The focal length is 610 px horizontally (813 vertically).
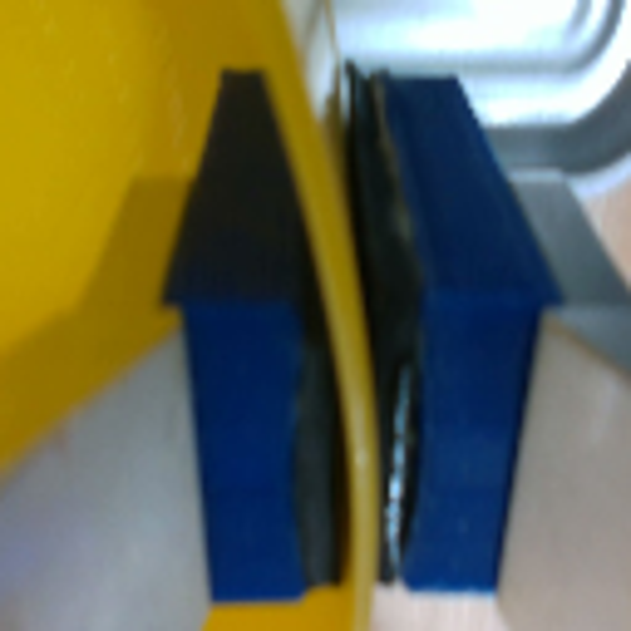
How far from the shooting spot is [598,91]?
0.486 feet
